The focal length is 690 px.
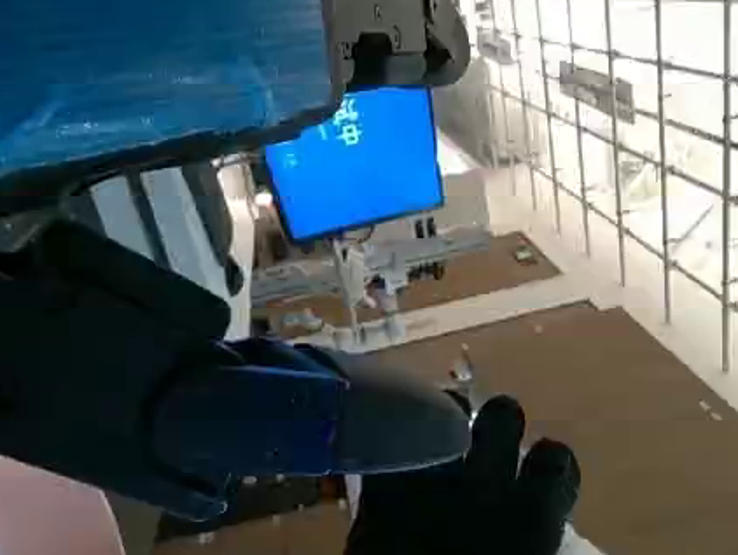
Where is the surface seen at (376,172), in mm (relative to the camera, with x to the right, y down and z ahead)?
(15, -212, 1384)

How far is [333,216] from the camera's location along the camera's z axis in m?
1.425

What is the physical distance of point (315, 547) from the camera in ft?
8.450

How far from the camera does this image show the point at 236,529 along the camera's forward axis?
268.3 centimetres

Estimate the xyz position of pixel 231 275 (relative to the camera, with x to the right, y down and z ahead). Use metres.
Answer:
(-0.249, -0.004, 1.235)

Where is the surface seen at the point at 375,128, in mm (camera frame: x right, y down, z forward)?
(11, -289, 1328)

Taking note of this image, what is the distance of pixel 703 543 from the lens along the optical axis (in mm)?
2463

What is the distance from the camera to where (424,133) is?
135.4 cm

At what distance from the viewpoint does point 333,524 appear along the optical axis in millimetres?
2651

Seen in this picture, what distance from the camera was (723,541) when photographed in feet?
8.043

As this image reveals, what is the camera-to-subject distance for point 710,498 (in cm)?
262.5

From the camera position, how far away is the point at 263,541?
8.591 ft
